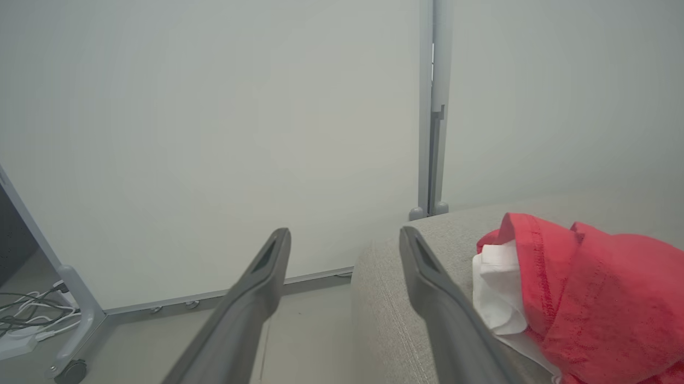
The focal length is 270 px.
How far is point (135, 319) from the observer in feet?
2.577

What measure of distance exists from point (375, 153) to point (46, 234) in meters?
0.840

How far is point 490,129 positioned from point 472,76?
5.84 inches

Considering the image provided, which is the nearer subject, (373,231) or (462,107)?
(462,107)

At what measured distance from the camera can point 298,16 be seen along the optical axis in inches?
22.06

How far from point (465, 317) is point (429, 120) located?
0.682m

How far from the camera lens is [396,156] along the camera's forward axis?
703 mm

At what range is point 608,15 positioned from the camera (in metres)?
0.630

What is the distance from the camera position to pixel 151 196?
2.078 feet

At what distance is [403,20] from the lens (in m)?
0.595

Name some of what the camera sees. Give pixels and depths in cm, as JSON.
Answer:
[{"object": "grey seat", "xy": [390, 309], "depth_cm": 31.0}]

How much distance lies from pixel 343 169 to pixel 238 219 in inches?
11.87

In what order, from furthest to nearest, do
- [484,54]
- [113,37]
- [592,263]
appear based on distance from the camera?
[484,54] → [113,37] → [592,263]

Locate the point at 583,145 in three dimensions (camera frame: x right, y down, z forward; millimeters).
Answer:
(690, -135, 759)

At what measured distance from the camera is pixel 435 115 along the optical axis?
68.6 centimetres

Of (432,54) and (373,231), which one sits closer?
(432,54)

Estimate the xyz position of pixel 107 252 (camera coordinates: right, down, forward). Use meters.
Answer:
(-0.605, 0.156, 0.663)

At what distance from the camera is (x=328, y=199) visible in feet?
2.338
